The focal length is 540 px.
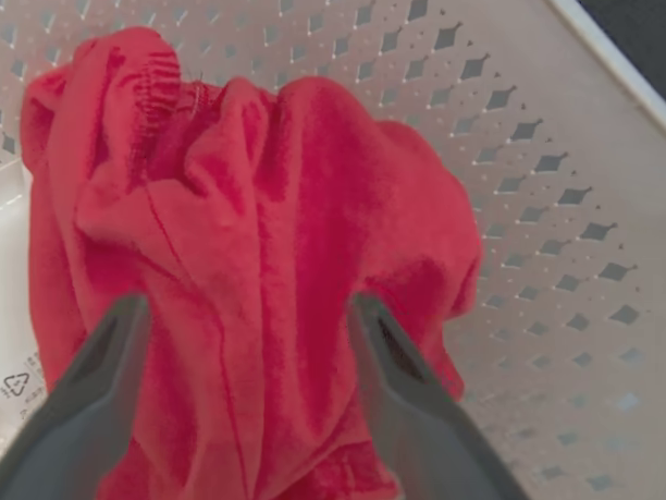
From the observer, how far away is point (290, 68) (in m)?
0.20

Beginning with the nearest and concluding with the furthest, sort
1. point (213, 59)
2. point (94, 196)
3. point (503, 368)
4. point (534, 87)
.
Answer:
point (94, 196)
point (534, 87)
point (503, 368)
point (213, 59)

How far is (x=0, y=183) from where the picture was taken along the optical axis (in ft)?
0.66

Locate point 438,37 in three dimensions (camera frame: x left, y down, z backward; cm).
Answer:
(-3.1, -6.4, -16.7)

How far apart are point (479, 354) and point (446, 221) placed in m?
0.07

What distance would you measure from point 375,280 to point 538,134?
71 millimetres

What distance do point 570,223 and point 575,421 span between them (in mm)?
57

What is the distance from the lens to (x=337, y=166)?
0.14m

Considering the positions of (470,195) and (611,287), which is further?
(470,195)

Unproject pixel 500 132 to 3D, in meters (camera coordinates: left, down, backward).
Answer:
(-0.051, -0.036, -0.171)

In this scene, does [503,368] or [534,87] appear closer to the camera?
[534,87]

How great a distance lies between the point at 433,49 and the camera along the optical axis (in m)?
0.17

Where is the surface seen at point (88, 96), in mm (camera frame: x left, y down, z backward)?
(69, -44, -145)

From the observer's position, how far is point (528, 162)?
6.68 inches

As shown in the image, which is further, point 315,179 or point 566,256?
point 566,256

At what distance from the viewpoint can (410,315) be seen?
0.14 metres

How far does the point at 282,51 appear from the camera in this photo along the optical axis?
0.20 meters

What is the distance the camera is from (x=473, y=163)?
18.2 centimetres

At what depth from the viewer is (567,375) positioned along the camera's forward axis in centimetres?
16.5

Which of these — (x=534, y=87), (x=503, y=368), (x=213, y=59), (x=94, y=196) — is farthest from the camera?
(x=213, y=59)

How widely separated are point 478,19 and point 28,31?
0.456 feet

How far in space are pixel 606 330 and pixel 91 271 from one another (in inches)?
5.68

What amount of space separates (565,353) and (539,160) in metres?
0.06
